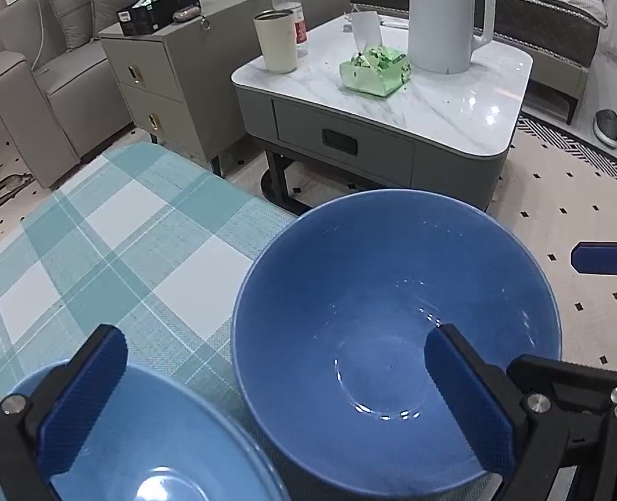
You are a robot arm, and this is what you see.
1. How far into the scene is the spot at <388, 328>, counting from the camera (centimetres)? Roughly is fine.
Estimated at 23 centimetres.
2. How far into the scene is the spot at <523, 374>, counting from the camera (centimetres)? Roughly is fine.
Estimated at 11 centimetres.
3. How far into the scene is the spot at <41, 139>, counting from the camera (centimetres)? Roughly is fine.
Estimated at 97 centimetres.
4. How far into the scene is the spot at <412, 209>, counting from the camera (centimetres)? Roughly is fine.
Estimated at 21 centimetres.
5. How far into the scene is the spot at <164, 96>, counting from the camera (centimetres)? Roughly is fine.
Estimated at 81 centimetres.
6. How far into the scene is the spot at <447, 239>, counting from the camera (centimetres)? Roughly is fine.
Estimated at 21 centimetres.
